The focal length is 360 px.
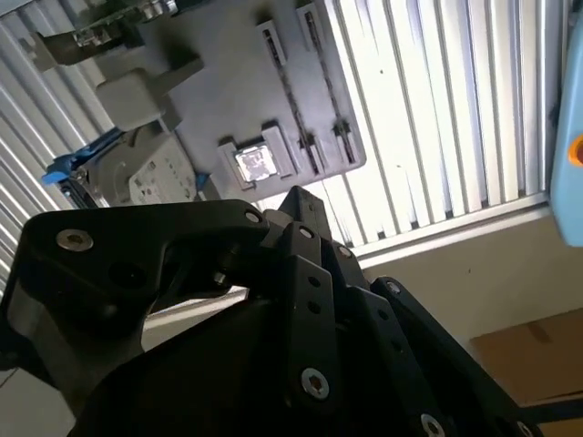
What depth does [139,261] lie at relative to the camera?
7.5 centimetres

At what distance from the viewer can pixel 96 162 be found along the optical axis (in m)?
0.236

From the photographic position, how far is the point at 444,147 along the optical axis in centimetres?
36.9

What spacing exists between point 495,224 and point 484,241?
44mm

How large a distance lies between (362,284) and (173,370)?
0.065 m

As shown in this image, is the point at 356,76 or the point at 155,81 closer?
the point at 155,81

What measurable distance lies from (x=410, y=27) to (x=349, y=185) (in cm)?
15.9

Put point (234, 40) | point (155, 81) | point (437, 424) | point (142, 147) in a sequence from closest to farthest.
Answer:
point (437, 424) → point (155, 81) → point (142, 147) → point (234, 40)

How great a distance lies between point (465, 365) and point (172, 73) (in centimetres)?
25.1

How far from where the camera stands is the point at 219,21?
0.303 m

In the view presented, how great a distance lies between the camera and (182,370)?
0.062 metres

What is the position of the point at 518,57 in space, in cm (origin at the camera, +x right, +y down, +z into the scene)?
(20.7, -14.6, 32.4)

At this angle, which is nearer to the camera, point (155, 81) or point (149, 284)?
point (149, 284)

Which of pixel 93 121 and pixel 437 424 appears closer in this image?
pixel 437 424

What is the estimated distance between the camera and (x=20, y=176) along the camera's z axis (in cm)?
39.0

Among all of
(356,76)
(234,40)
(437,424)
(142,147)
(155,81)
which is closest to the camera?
(437,424)

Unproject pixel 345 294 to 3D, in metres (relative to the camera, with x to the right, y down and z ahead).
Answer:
(0.015, 0.022, 0.102)

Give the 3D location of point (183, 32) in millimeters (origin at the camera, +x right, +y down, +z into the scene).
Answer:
(-93, -160, 308)

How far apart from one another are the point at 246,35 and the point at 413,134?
0.185 meters

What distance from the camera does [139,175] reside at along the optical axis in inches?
10.91

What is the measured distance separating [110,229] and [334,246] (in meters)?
0.072

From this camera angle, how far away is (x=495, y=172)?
38.2 cm

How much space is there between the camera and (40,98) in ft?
1.136
